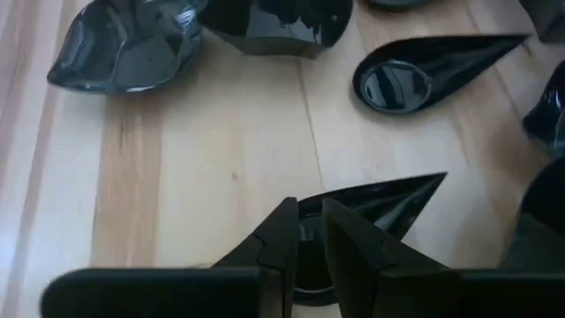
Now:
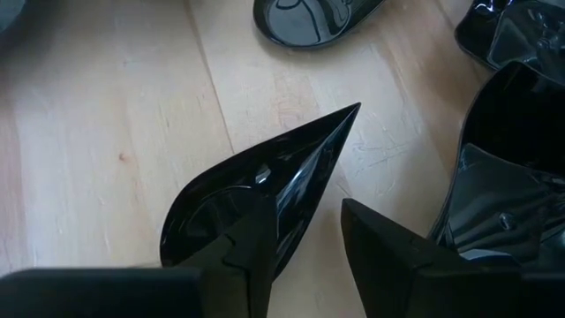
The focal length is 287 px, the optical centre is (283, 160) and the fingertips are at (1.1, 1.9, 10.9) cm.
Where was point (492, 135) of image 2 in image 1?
[548, 209]
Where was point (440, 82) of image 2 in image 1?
[502, 157]
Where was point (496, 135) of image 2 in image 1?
[552, 210]
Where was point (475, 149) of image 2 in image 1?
[532, 221]
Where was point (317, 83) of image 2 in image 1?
[397, 142]
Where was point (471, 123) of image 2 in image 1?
[529, 199]
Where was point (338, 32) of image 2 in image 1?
[419, 104]
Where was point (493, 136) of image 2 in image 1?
[548, 210]
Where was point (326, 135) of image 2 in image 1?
[412, 191]
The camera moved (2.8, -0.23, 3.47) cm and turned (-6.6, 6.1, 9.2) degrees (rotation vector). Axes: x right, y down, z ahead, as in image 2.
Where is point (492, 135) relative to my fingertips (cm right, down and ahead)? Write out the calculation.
In image 1: (548, 209)
Lens distortion: small
Corrected for the turn = (548, 209) rotated by (6.6, -6.1, -9.2) degrees = (497, 136)
Shift in x = 497 - 492 = 5 px, too small to triangulate
Estimated depth ~ 10.3 cm
Right of the camera = (x - centre x) * depth / focal length = (492 - 283) * 10.3 / 287 = 7.5 cm
Down from the camera = (y - centre y) * depth / focal length = (135 - 160) * 10.3 / 287 = -0.9 cm
Offset = (right, down, depth) - fingertips = (7.5, -0.9, 10.3) - (1.1, 1.9, 10.9) = (6.4, -2.8, -0.6) cm
If I closed now, would that point be between the fingertips? no
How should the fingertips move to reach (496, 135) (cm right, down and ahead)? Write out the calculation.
In image 1: (552, 210)
Lens distortion: small
Corrected for the turn = (552, 210) rotated by (6.6, -6.1, -9.2) degrees = (500, 137)
Shift in x = 500 - 496 = 4 px, too small to triangulate
Estimated depth ~ 10.3 cm
Right of the camera ~ 7.8 cm
Down from the camera ~ -0.9 cm
Offset = (right, down, depth) - fingertips = (7.8, -0.9, 10.3) - (1.1, 1.9, 10.9) = (6.7, -2.8, -0.6) cm
If I closed now, would that point be between the fingertips? no
